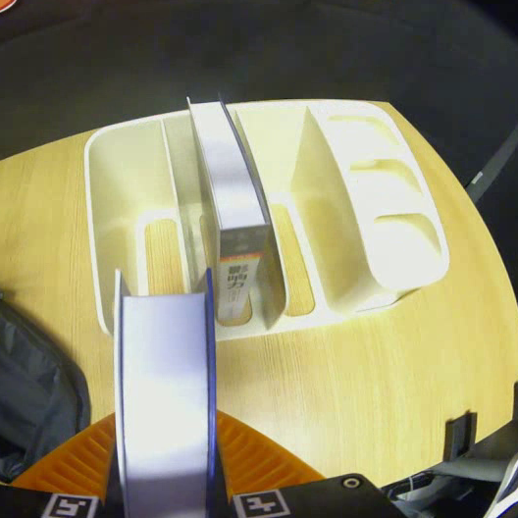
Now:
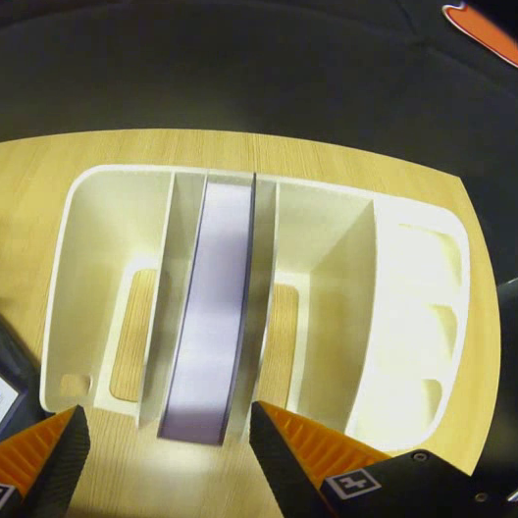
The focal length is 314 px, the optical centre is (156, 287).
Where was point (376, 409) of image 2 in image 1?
[384, 246]
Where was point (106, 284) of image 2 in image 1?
[126, 237]
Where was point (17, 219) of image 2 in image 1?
[23, 222]
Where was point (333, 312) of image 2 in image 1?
[319, 214]
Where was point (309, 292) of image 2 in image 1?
[296, 207]
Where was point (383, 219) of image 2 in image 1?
[321, 118]
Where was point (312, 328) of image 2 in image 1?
[309, 232]
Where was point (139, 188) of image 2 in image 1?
[137, 138]
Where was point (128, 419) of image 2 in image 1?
hidden
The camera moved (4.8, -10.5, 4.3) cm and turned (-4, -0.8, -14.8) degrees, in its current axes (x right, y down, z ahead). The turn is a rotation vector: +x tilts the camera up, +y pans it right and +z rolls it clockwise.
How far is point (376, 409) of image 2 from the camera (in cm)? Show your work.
Match in image 1: (384, 246)
Lens distortion: too large to triangulate
Depth by eye ~ 17.3 cm
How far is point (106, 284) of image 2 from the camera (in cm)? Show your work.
Match in image 1: (126, 237)
Lens distortion: too large to triangulate
Depth by eye ~ 35.6 cm
